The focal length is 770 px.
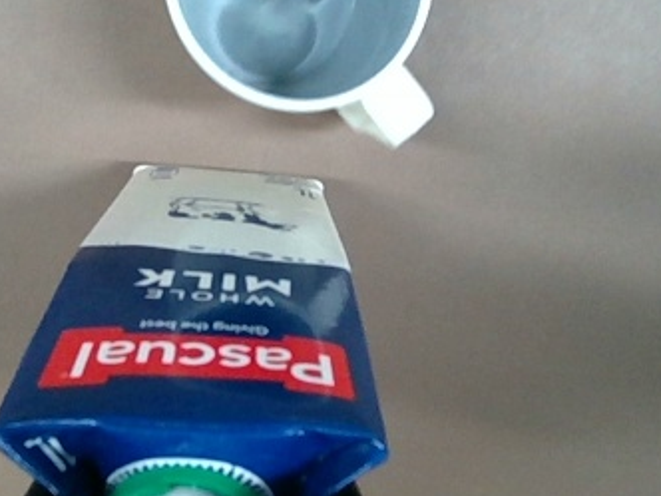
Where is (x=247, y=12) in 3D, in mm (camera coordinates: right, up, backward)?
(-35, 99, -318)

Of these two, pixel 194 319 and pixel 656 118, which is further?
pixel 656 118

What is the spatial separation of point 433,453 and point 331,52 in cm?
19.5

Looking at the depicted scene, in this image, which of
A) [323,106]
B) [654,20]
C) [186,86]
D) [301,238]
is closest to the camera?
[301,238]

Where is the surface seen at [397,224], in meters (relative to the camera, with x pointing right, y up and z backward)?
(0.029, 0.011, -0.351)

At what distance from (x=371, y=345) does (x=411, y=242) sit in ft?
0.169

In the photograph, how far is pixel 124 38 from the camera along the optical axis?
31.1cm

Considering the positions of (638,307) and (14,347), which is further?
(638,307)

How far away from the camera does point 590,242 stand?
370mm

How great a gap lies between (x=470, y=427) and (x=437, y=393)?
2.5cm

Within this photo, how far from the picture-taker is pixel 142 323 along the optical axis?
149 millimetres

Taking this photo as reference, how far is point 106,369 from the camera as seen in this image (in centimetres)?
13.4

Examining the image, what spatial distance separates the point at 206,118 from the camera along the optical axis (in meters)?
0.324

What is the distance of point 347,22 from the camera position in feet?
1.053

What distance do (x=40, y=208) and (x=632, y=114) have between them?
26.5 centimetres

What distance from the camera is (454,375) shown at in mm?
373

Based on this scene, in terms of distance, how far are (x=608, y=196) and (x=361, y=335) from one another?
0.240 metres

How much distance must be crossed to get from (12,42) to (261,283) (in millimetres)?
198

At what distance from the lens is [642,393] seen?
39.3cm

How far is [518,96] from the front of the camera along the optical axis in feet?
1.140

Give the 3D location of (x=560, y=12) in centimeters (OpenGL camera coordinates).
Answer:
(9.9, 10.2, -34.2)

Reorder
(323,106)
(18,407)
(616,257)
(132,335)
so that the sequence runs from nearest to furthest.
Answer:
(18,407), (132,335), (323,106), (616,257)

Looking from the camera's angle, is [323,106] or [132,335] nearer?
[132,335]
